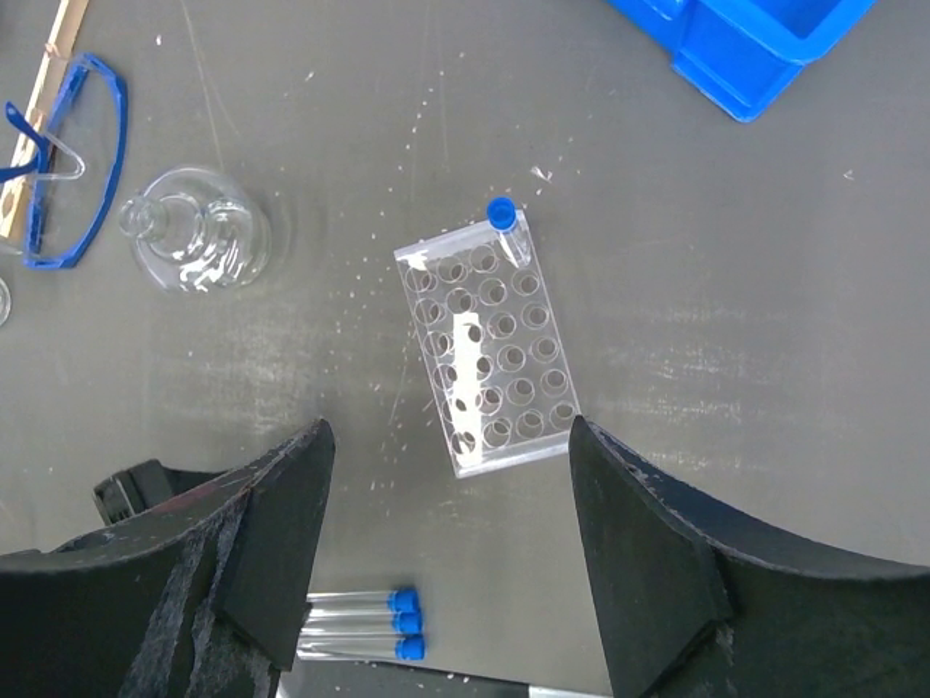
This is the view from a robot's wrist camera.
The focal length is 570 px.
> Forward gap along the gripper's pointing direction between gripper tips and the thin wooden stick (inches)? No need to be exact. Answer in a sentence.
Moving straight along its axis, the tool tip reaches the level of the thin wooden stick after 13 inches.
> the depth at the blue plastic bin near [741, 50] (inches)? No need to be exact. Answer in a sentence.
The blue plastic bin appears at a camera distance of 10 inches.
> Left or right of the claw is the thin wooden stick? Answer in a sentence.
To line up with the thin wooden stick, the gripper must shift left.
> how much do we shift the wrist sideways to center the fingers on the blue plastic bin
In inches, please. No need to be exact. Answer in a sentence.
The sideways correction needed to align the end effector with the blue plastic bin is 5 inches right.
